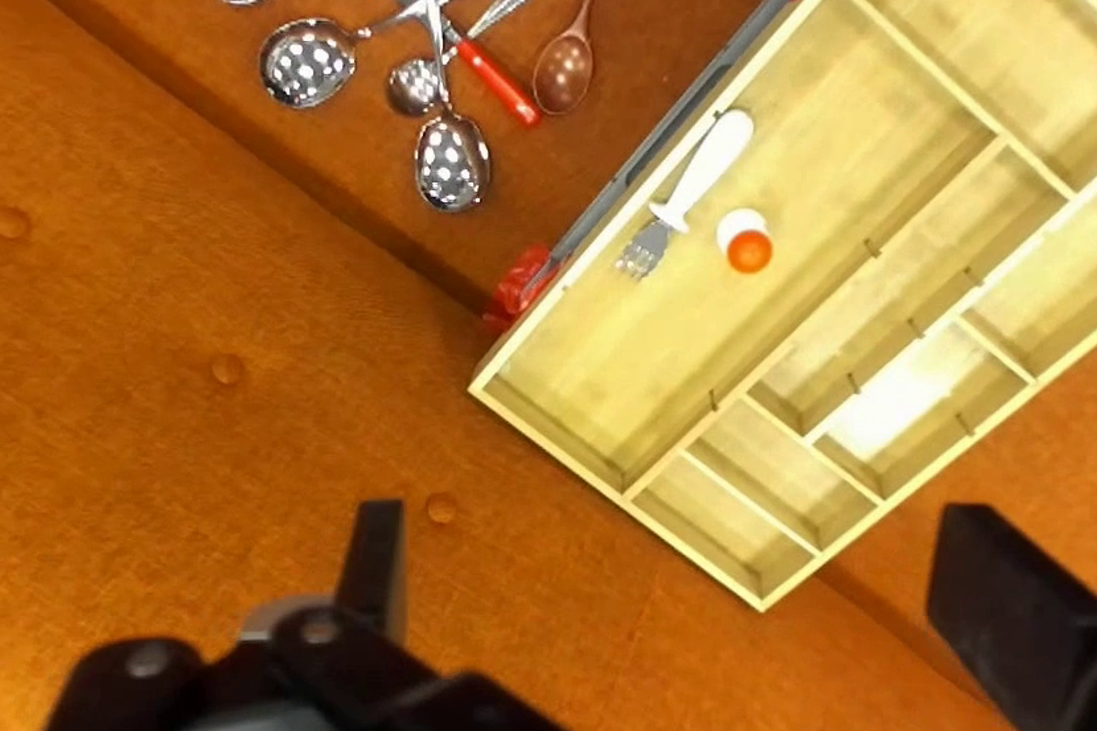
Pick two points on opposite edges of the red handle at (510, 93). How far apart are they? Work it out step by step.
Physical size ≈ 8.7 cm
Edges: (461, 40), (537, 123)
Size in the image = √((537 - 461)² + (123 - 40)²) = 113 px
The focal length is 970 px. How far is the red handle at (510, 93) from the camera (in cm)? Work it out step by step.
Depth = focal length · physical size / size in the image = 970 · 8.7 / 113 = 74.7 cm
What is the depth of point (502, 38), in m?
0.767
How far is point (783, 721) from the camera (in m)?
0.779
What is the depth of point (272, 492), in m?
0.662
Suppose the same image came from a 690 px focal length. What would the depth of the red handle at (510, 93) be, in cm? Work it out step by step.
Depth = focal length · physical size / size in the image = 690 · 8.7 / 113 = 53.1 cm
